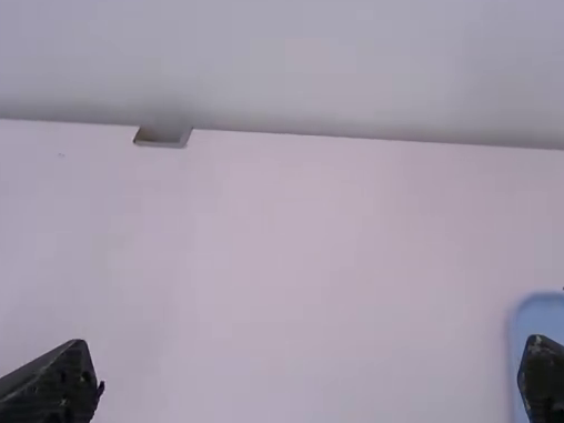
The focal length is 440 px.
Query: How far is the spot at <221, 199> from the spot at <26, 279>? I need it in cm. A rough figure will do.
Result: Just about 19cm.
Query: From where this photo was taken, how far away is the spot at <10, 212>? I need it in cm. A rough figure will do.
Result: Its depth is about 47cm.
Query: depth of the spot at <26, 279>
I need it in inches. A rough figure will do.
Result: About 16in from the camera.
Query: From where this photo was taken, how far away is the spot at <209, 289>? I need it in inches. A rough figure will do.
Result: The camera is 15in from the spot at <209, 289>.
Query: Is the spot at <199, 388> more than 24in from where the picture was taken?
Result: No
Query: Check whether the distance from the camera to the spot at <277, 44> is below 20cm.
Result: No
